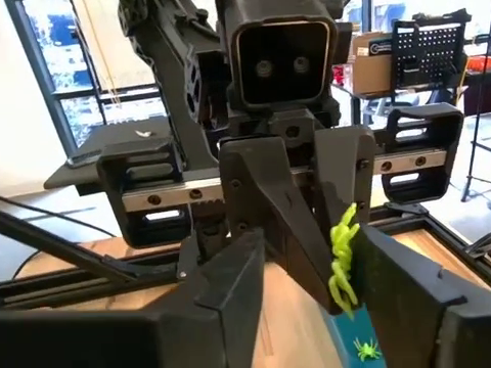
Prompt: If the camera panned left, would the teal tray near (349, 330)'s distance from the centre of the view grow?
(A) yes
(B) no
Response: (A)

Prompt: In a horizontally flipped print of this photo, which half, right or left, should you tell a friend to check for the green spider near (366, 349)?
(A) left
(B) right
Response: (A)

